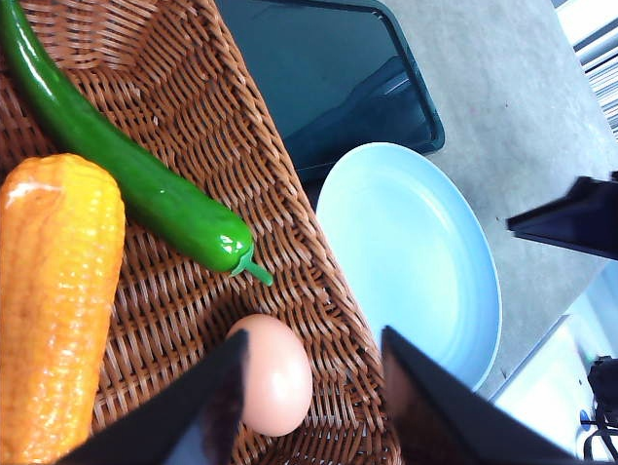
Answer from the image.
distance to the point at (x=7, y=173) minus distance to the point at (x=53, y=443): 2.1 in
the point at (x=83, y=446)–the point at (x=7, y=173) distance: 7.1 in
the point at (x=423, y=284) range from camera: 14.6 in
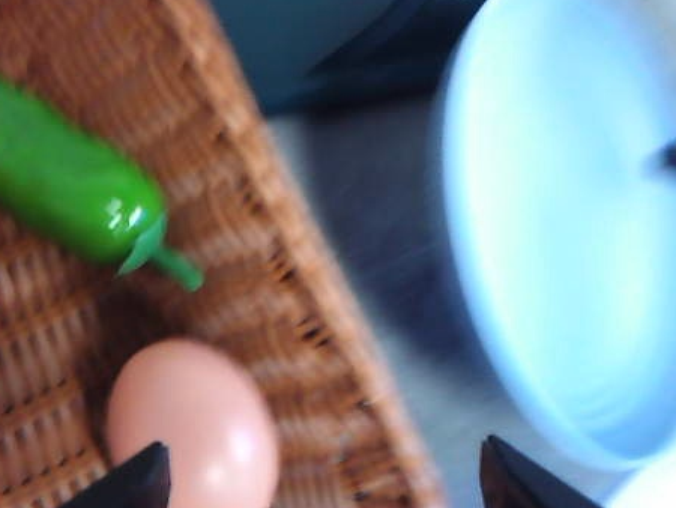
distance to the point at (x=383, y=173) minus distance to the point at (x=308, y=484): 4.0 in
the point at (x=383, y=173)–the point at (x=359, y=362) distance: 5.2 in
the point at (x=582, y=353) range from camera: 13.7 in
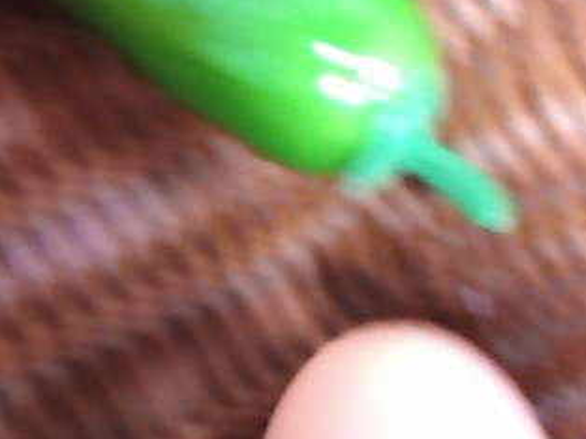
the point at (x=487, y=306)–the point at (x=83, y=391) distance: 2.6 in
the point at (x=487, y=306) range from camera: 5.5 in
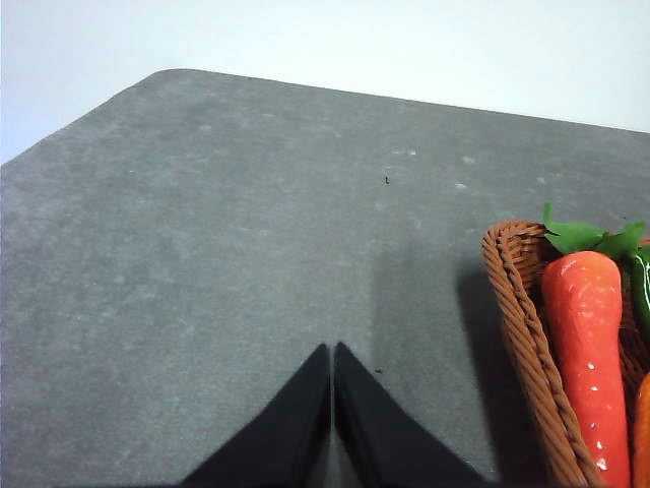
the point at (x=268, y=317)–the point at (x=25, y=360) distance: 5.3 in
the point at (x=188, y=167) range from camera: 18.0 in
